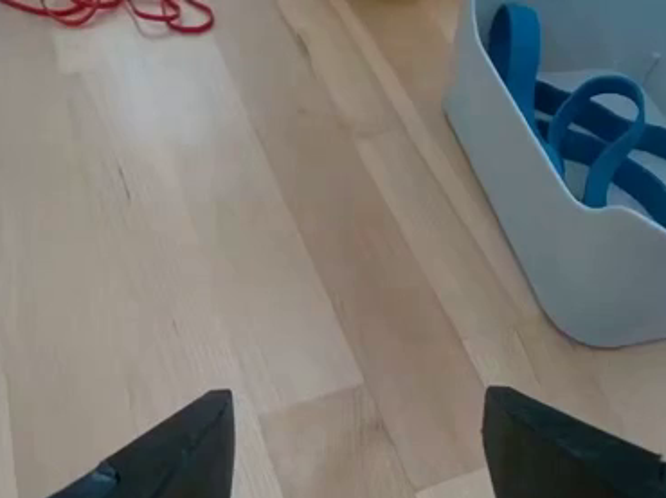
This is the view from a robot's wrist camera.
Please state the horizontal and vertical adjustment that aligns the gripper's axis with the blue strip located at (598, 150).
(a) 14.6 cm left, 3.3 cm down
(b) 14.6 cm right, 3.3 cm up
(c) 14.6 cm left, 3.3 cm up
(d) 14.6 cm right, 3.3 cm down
b
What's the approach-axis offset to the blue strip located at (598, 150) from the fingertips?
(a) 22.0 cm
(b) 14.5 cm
a
